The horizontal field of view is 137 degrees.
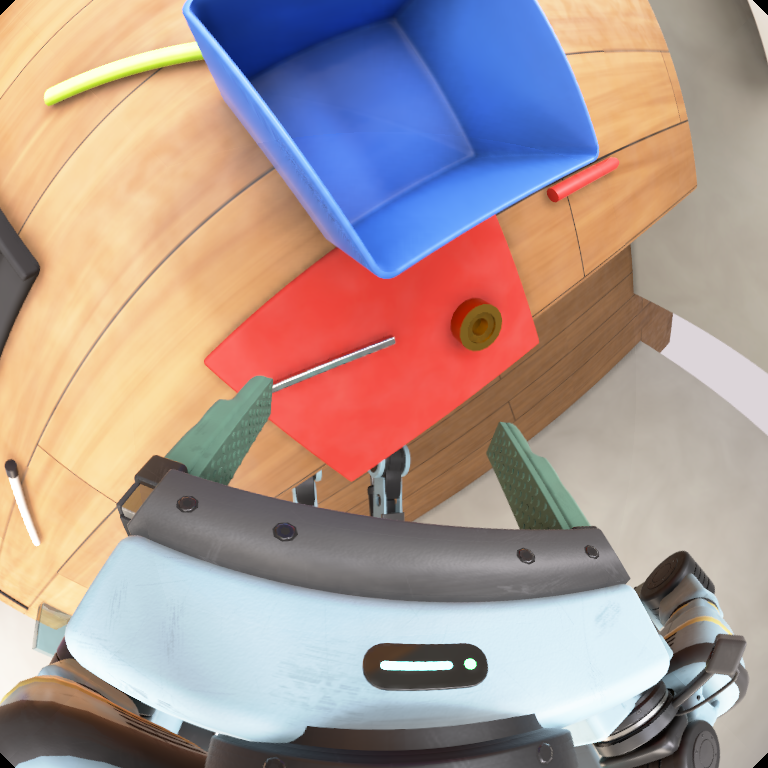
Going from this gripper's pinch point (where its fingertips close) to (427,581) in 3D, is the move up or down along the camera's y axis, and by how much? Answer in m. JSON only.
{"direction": "down", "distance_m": 0.019}

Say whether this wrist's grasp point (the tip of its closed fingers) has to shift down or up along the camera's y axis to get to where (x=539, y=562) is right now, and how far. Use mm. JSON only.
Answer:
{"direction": "down", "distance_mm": 22}

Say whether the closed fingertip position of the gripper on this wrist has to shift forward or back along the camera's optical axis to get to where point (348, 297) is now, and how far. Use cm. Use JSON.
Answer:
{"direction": "forward", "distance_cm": 9.7}

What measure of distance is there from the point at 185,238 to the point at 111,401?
0.169 metres

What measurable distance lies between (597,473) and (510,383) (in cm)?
75.4

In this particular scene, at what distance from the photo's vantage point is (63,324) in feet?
0.567

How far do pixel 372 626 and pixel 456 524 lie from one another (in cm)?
191.5

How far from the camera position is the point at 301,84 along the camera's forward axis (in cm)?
15.0

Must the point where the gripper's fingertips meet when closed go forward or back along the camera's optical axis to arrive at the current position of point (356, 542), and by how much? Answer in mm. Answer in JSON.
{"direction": "back", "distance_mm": 96}

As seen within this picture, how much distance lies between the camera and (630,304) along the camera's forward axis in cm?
153.2

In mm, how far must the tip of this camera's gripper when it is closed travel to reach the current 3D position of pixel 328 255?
142

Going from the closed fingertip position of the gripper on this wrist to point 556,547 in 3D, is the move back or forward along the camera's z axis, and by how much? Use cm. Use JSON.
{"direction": "back", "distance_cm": 9.1}

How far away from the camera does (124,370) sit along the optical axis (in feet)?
0.712

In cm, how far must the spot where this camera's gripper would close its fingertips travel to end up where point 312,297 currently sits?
13.4

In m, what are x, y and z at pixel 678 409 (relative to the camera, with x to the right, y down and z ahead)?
(1.770, 0.153, 1.351)

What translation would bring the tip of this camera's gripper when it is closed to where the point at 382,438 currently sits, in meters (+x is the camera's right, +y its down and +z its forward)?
(-0.003, 0.042, 0.191)

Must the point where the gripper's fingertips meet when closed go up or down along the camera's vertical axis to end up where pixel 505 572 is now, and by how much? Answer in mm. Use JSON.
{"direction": "down", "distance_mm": 21}

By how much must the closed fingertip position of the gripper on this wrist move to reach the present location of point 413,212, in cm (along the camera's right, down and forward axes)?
(1.6, -11.8, 1.8)

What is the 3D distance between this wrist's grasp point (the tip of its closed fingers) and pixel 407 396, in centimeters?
17.3

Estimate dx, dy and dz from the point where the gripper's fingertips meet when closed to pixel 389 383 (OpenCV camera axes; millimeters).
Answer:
(4, -17, 155)
